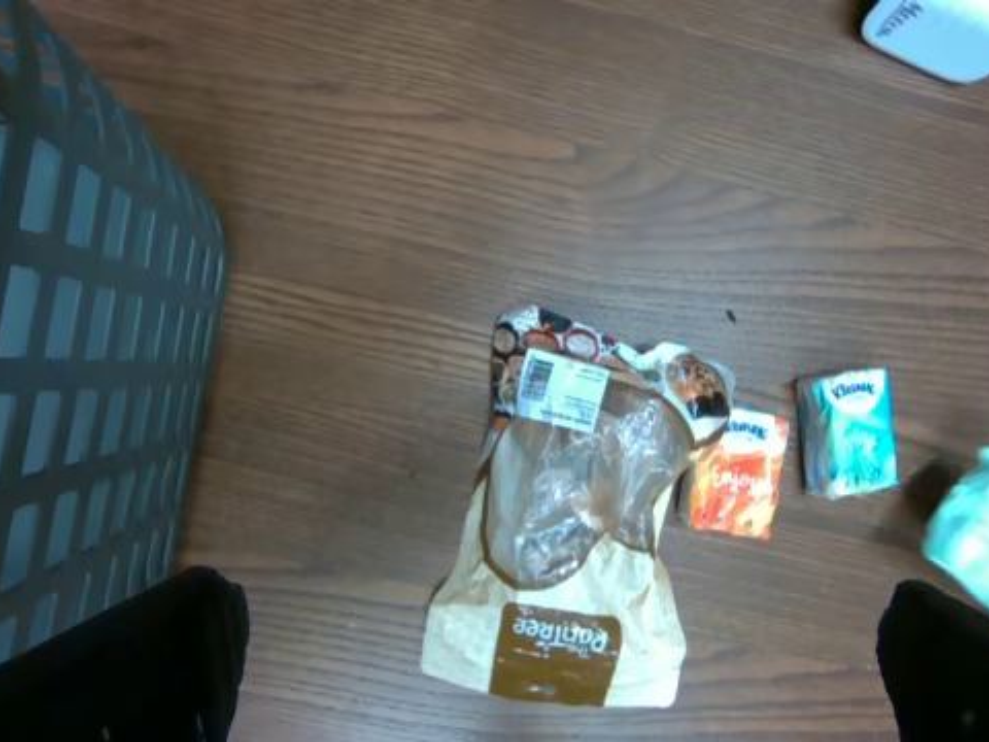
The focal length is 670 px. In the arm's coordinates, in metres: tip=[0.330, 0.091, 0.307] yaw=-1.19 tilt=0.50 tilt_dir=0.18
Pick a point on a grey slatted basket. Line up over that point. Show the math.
Grey slatted basket: at (62, 264)
Spot straight below the gripper: (501, 449)
Gap right in the image ≈ -0.144 m
Gap up in the image ≈ 0.072 m
Image right, in the arm's axes = (cos(yaw), sin(yaw)) = (cos(-1.19), sin(-1.19)) = (0.372, -0.928)
Image up, in the arm's axes = (-sin(yaw), cos(yaw)) = (0.928, 0.372)
Move = gap right × image right + gap up × image up = -0.144 × (0.372, -0.928) + 0.072 × (0.928, 0.372) = (0.013, 0.160) m
Target = tip + move = (0.330, 0.091) + (0.013, 0.160) = (0.343, 0.251) m
Distance to move = √(0.013² + 0.160²) = 0.161 m
Lined up before moving (within 0.02 m)? 0.161 ≥ 0.02, so no
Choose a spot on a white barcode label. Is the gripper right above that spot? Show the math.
White barcode label: at (561, 388)
Spot straight below the gripper: (501, 449)
Gap right in the image ≈ 0.033 m
Gap up in the image ≈ 0.035 m
Image right, in the arm's axes = (cos(yaw), sin(yaw)) = (cos(-1.19), sin(-1.19)) = (0.372, -0.928)
Image up, in the arm's axes = (-sin(yaw), cos(yaw)) = (0.928, 0.372)
Move = gap right × image right + gap up × image up = 0.033 × (0.372, -0.928) + 0.035 × (0.928, 0.372) = (0.045, -0.018) m
Target = tip + move = (0.330, 0.091) + (0.045, -0.018) = (0.375, 0.073) m
Distance to move = √(0.045² + (-0.018)²) = 0.048 m
Lined up (within 0.02 m)? 0.048 ≥ 0.02, so no
